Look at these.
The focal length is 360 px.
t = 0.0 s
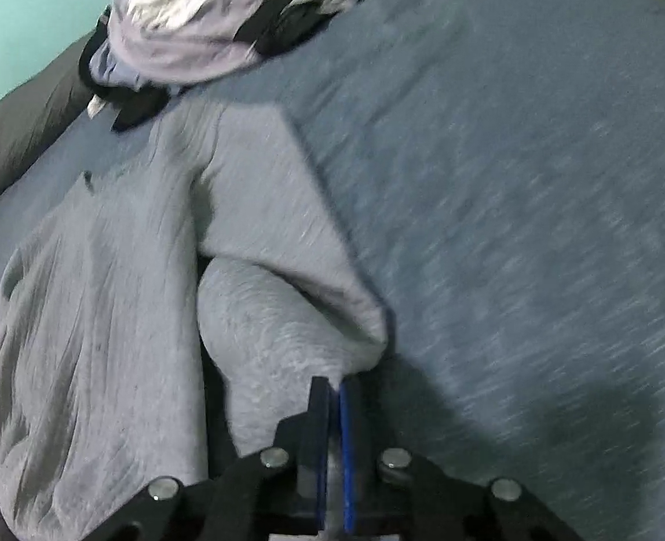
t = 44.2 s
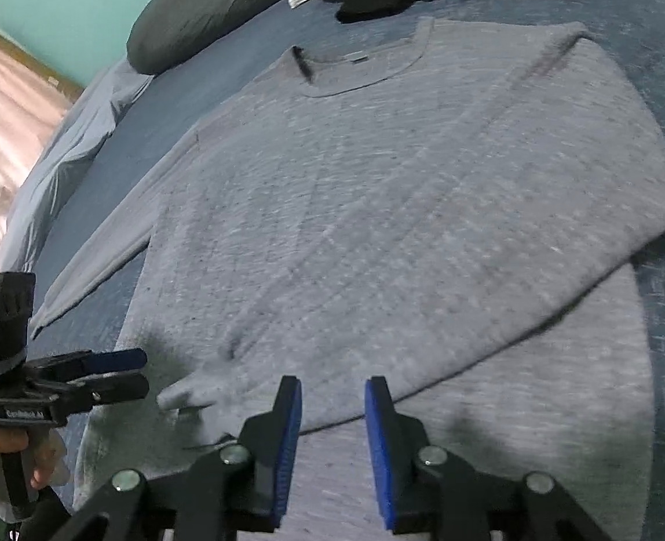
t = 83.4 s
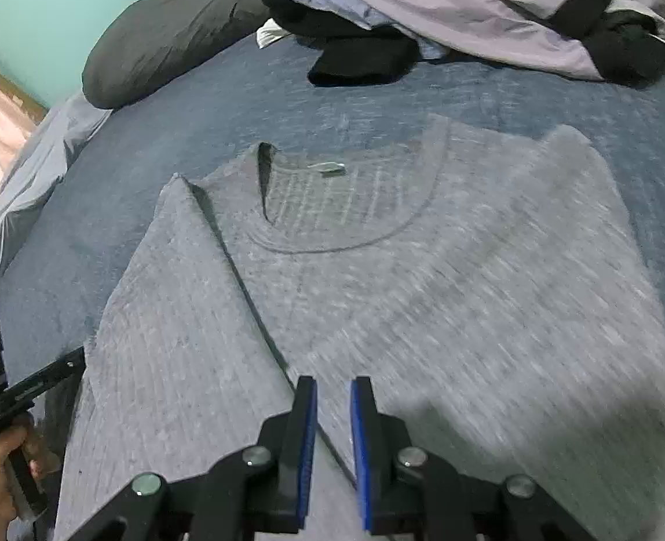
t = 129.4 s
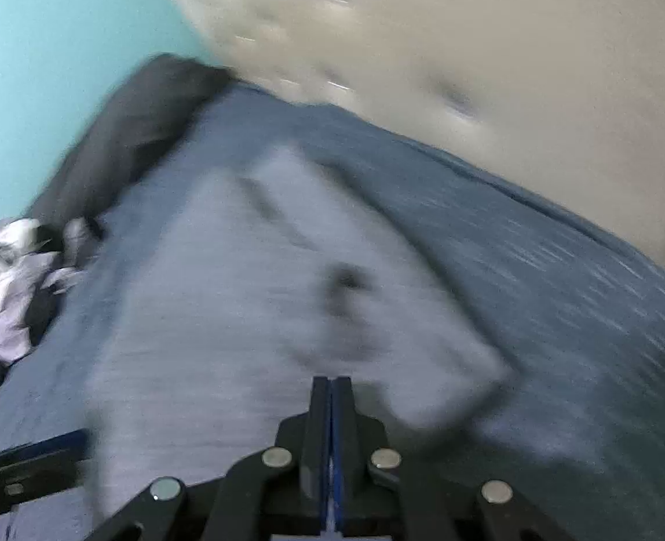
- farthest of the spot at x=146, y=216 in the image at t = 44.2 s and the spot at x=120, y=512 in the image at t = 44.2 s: The spot at x=146, y=216 in the image at t = 44.2 s.
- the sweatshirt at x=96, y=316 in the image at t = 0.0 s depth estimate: 30.5 cm.
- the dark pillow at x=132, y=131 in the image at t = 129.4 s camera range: 74.1 cm.
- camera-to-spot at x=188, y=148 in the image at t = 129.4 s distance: 70.9 cm.
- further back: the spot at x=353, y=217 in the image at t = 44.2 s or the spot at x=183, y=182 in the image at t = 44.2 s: The spot at x=183, y=182 in the image at t = 44.2 s.
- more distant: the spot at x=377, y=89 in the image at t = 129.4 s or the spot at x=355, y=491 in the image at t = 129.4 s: The spot at x=377, y=89 in the image at t = 129.4 s.
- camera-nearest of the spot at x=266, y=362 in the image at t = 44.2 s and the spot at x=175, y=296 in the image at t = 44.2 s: The spot at x=266, y=362 in the image at t = 44.2 s.
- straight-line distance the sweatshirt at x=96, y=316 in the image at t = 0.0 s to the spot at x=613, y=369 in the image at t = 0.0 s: 43.1 cm.
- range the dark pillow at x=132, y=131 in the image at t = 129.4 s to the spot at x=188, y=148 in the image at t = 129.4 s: 19.9 cm.
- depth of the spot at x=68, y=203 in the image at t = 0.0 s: 46.5 cm.
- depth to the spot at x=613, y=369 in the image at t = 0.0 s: 14.7 cm.
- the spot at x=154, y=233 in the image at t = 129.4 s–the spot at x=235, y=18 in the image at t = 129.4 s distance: 35.6 cm.
